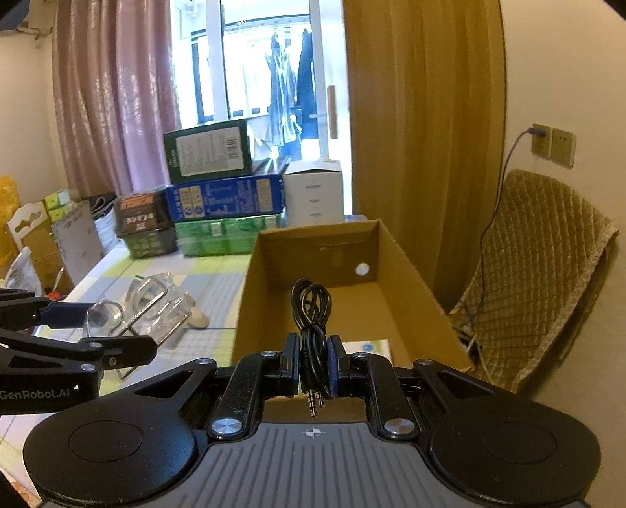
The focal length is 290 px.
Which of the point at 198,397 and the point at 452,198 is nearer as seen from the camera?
the point at 198,397

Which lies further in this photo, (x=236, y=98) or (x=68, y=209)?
(x=236, y=98)

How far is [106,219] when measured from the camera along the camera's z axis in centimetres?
138.7

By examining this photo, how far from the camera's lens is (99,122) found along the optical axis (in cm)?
133.5

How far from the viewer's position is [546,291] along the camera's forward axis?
0.530m

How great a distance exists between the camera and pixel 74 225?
3.609ft

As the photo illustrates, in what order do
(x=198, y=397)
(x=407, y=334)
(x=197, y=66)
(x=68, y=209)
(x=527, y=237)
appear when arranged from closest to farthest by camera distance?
(x=198, y=397) → (x=407, y=334) → (x=527, y=237) → (x=68, y=209) → (x=197, y=66)

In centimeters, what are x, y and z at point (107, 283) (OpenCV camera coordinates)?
(-52.4, 6.7, 61.7)

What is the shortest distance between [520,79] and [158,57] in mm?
1688

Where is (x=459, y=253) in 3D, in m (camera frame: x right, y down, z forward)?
(0.507, -0.008, 0.934)

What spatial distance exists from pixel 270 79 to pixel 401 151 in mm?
1540

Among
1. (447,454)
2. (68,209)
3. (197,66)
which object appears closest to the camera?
(447,454)

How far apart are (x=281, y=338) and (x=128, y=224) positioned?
518 mm

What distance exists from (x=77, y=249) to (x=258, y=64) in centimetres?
168.6

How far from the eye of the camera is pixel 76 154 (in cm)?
144.6

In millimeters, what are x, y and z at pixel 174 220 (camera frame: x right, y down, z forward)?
(-336, -84, 661)

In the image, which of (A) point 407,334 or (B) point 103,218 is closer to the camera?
(A) point 407,334

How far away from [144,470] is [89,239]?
1.673 m

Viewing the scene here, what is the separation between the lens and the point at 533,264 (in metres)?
0.591

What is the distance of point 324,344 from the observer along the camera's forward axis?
0.396 ft

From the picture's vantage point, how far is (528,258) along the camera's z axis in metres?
0.611

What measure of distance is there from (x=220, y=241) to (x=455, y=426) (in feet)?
2.209

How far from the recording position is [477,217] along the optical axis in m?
0.871
